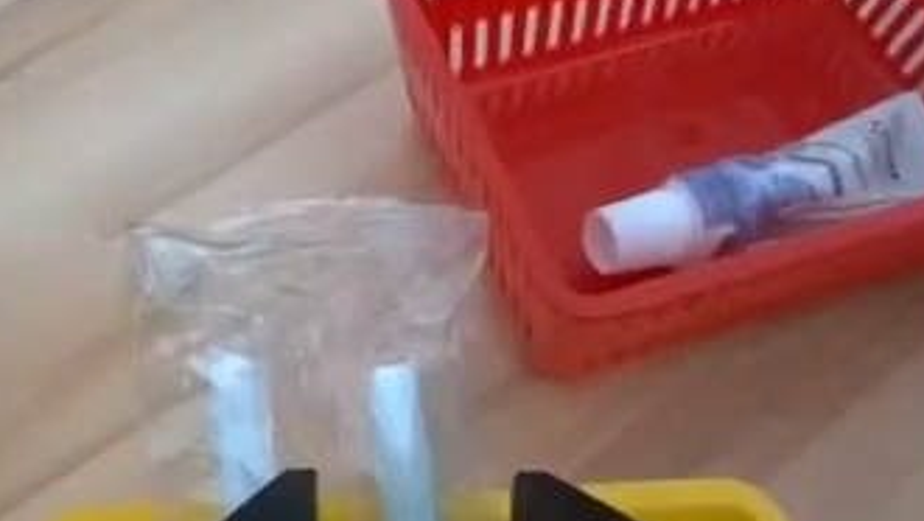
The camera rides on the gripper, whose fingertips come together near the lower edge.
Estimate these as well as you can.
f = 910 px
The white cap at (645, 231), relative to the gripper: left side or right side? Right
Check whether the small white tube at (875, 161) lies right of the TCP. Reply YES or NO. YES
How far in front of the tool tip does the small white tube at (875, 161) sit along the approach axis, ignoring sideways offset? 11.6 centimetres
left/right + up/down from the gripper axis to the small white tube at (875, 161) 11.4 centimetres to the right and 2.8 centimetres up
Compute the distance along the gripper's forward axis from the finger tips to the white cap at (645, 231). 9.4 centimetres
